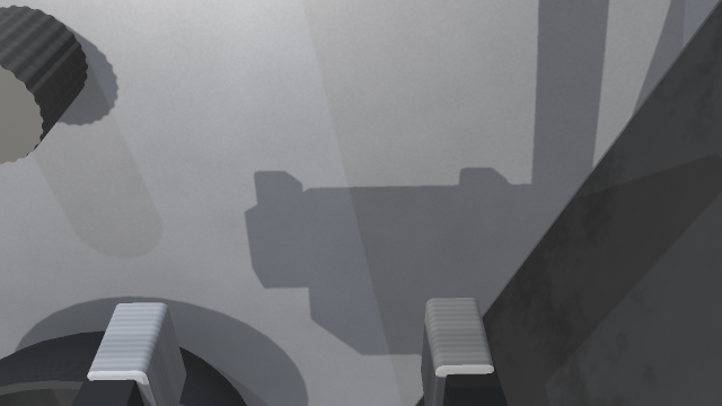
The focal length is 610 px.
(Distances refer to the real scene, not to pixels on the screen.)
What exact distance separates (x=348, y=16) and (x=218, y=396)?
0.110 meters

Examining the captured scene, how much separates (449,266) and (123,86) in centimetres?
10.5

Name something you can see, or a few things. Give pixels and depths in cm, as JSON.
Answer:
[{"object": "cap", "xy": [35, 78], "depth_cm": 12.4}]

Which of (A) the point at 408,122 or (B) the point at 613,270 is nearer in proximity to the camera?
(A) the point at 408,122

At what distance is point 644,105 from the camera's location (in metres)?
0.633

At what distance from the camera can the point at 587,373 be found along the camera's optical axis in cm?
59.0

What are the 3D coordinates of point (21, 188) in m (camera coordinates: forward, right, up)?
(0.167, -0.092, 0.004)

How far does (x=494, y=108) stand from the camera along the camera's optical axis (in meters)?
0.156

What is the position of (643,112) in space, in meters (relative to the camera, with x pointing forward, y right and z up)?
(0.631, 0.292, 0.094)

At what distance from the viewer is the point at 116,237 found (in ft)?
0.581

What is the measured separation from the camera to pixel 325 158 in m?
0.163

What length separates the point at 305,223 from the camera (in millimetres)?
176

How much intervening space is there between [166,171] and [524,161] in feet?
0.317

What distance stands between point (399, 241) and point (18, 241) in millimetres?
111

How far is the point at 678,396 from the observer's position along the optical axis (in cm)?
48.3

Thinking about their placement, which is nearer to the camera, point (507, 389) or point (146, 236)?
point (146, 236)

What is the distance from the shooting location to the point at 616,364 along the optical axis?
557 mm

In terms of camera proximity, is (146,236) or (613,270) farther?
(613,270)
